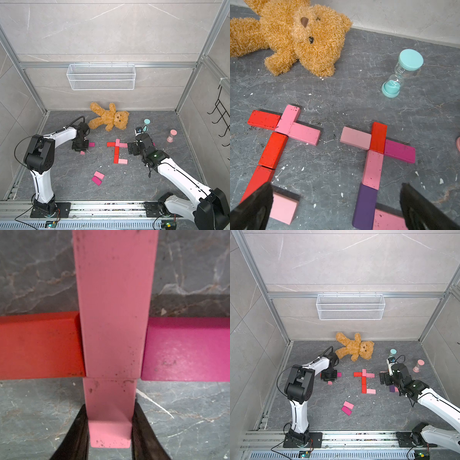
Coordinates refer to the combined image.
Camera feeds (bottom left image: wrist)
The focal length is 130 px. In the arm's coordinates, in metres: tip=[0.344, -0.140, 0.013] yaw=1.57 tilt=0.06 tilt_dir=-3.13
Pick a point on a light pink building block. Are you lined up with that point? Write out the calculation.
Light pink building block: at (110, 435)
Where the gripper would land: (110, 412)
Gap right in the picture ~ 0.000 m
Gap up in the picture ~ -0.003 m
Picture right, in the arm's axes = (cos(yaw), sin(yaw)) = (cos(1.57), sin(1.57)) = (0.001, 1.000)
Picture up, in the arm's axes = (-sin(yaw), cos(yaw)) = (-1.000, 0.001)
Move = gap right * picture right + gap up * picture up = 0.000 * (0.001, 1.000) + (-0.003) * (-1.000, 0.001) = (0.003, 0.000) m
Goal = tip + move = (0.344, -0.140) + (0.003, 0.000) = (0.347, -0.140) m
Length of the move = sqrt(0.003**2 + 0.000**2) = 0.003 m
Lined up (within 0.02 m)? 0.003 < 0.02, so yes
